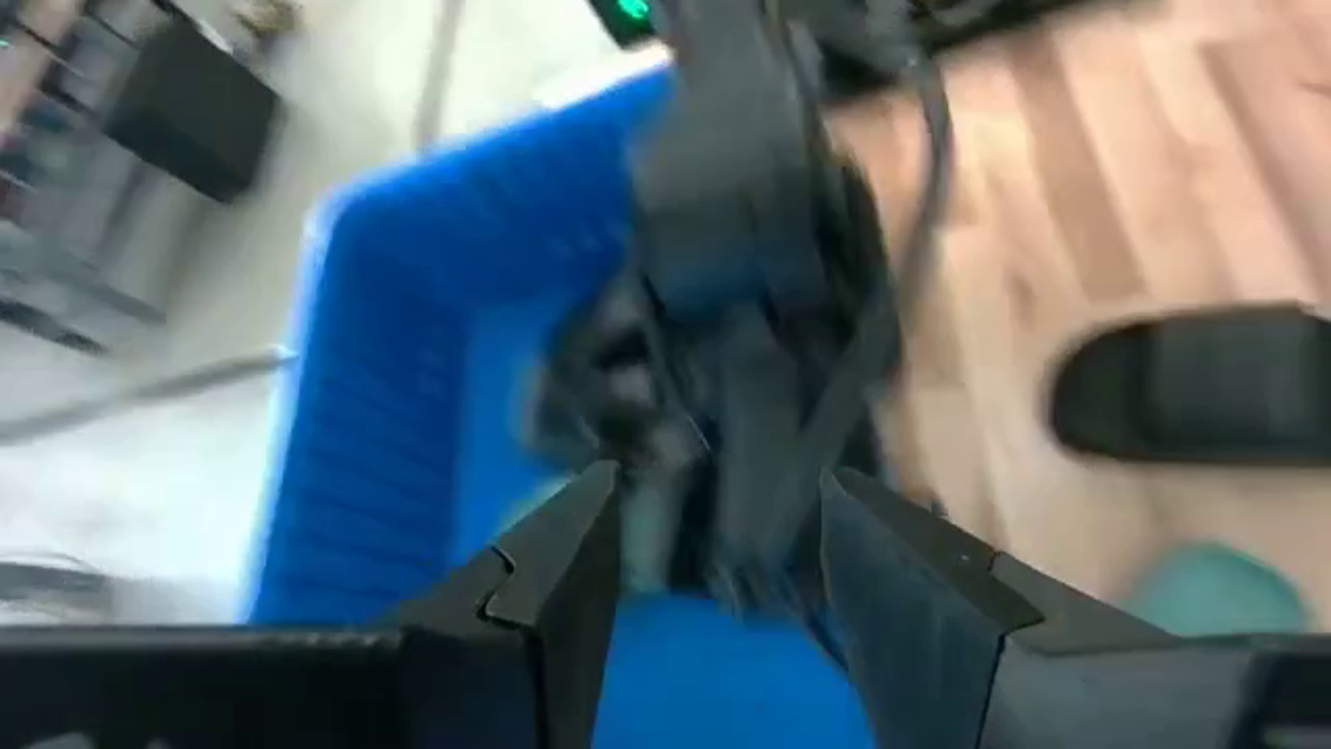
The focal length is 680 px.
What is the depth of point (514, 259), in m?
0.693
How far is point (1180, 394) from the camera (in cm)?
43.8
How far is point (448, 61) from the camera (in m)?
2.953
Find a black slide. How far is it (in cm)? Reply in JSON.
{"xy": [1194, 385], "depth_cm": 43.6}
